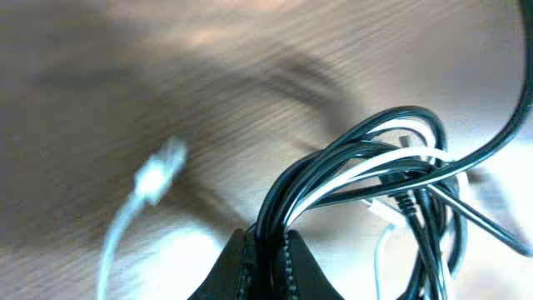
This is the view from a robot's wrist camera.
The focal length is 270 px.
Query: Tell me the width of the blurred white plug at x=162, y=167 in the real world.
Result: Somewhere near 1.5 centimeters.
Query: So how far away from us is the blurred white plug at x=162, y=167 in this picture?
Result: The depth is 13.7 centimeters.
